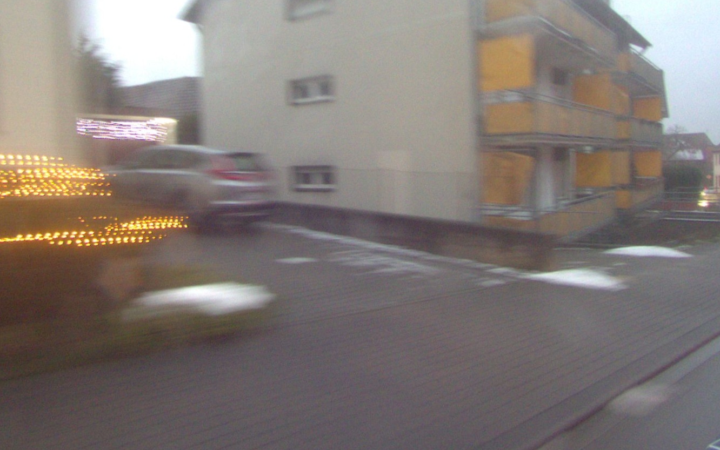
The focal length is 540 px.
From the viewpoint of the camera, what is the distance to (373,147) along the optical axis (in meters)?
16.2

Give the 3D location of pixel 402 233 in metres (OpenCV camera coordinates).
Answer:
(0.76, 0.13, 10.14)

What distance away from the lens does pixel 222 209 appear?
955 cm

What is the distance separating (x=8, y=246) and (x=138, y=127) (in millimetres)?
11550

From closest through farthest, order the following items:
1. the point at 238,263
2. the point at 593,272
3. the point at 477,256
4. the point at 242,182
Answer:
the point at 238,263 < the point at 593,272 < the point at 477,256 < the point at 242,182

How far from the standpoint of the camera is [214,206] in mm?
9672

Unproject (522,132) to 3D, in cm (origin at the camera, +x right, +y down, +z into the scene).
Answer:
(409, -230, 1409)

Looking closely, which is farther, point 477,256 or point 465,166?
point 465,166

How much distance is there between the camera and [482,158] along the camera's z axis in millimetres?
14674

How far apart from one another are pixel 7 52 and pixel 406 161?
11.2 m

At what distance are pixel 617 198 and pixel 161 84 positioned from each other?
115 ft

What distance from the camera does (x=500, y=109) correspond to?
14.2m

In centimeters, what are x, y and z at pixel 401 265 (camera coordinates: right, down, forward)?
(58, 56, 800)

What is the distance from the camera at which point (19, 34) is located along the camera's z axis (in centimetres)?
589

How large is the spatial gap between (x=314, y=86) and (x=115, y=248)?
13.8 meters

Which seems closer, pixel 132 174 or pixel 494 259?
pixel 494 259

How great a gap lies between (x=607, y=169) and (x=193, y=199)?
55.6 feet

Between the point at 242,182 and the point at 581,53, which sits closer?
the point at 242,182

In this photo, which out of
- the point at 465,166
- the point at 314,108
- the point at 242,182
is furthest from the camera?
the point at 314,108

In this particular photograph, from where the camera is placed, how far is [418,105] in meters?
15.2

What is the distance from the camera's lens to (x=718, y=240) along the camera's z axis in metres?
15.0

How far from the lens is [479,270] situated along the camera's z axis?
326 inches

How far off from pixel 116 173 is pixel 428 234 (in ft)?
22.0
